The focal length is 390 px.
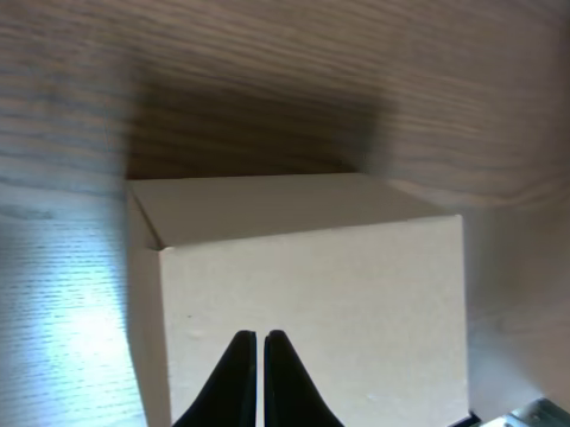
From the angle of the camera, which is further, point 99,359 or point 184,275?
point 99,359

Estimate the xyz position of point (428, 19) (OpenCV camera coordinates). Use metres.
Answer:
(0.110, -0.151, 0.306)

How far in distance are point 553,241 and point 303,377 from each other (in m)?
0.630

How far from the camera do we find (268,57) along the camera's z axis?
0.828 feet

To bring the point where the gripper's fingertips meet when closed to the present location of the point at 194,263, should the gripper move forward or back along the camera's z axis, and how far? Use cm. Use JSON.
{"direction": "forward", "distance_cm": 6.7}

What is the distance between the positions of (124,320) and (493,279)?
0.468m

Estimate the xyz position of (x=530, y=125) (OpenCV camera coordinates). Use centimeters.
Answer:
(26.3, -9.5, 43.1)

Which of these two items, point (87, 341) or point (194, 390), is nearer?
point (194, 390)

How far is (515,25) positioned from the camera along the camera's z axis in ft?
1.176

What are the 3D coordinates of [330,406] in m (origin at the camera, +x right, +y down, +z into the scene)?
(0.024, 0.101, 0.203)

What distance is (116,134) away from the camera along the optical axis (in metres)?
0.223

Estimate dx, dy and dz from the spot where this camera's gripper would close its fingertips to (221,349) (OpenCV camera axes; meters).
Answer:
(-0.021, 0.027, 0.075)

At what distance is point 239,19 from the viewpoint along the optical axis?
0.233 meters

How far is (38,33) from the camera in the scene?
0.608ft

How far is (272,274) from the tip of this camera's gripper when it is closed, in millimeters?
87

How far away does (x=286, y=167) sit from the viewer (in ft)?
0.963

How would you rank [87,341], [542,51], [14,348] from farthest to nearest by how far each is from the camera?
[542,51] > [87,341] > [14,348]

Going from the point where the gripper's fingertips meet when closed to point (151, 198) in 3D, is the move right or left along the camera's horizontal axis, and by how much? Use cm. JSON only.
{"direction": "left", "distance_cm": 6.7}

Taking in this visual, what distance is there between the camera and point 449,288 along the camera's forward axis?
0.817 feet

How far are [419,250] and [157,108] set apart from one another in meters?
0.179

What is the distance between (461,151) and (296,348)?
289mm

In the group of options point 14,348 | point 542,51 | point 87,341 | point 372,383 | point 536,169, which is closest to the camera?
point 372,383

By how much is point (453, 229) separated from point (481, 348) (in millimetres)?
442

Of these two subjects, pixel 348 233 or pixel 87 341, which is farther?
pixel 87 341

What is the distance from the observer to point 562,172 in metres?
0.505

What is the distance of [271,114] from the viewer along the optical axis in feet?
0.883

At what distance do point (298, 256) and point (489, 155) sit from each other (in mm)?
317
